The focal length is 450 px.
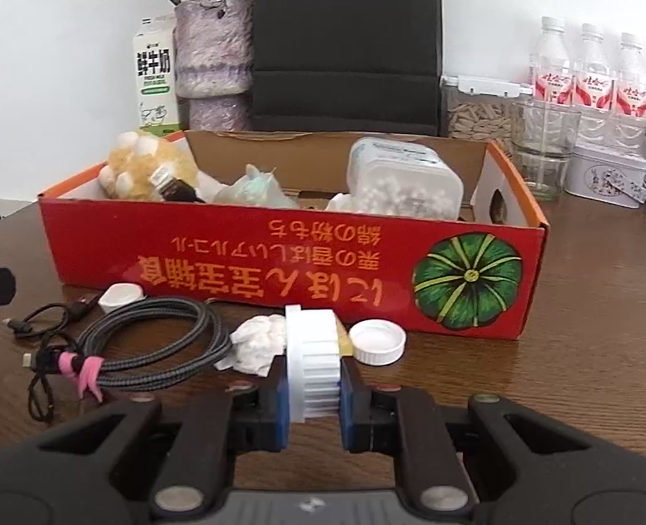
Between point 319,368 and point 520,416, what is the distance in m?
0.05

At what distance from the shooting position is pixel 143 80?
64.2 cm

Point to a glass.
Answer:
(546, 153)

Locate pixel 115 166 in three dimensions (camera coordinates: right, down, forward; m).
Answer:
(-0.159, -0.073, 0.314)

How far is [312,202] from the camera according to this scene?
45.2cm

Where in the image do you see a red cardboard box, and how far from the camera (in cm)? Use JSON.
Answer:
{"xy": [253, 259], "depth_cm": 25.1}

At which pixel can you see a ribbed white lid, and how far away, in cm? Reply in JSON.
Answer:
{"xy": [311, 362], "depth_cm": 11.5}

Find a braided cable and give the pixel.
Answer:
[156,344]

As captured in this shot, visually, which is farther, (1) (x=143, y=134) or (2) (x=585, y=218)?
(2) (x=585, y=218)

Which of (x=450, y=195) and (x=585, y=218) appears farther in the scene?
(x=585, y=218)

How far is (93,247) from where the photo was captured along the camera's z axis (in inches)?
10.85

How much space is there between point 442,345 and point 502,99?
0.39 m

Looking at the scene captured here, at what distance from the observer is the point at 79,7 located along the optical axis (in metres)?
0.72

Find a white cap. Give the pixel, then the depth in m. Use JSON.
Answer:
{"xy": [378, 341], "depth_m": 0.234}

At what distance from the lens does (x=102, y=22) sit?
72.2 cm

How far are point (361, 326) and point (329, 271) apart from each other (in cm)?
3.4

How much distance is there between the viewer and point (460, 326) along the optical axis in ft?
0.80

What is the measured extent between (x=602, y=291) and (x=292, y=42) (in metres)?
0.47

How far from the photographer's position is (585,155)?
472 millimetres

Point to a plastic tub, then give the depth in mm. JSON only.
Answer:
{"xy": [404, 183], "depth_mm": 258}

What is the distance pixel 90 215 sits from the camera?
0.26 metres

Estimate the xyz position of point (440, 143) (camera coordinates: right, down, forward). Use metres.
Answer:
(0.113, -0.113, 0.413)
